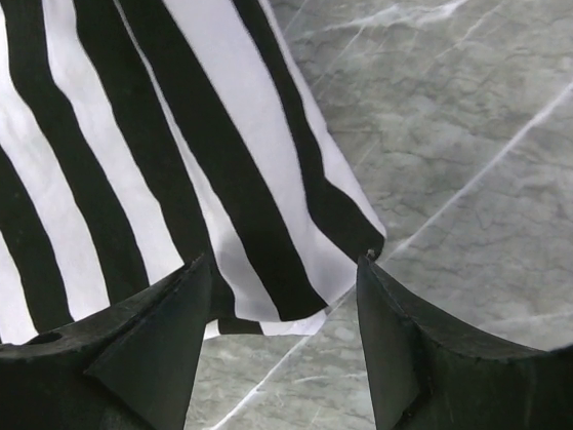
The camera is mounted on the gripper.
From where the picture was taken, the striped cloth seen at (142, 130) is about 14.9 cm away.
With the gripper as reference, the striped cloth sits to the left.
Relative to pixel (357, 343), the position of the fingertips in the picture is higher.
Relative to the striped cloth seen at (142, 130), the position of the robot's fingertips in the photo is lower.
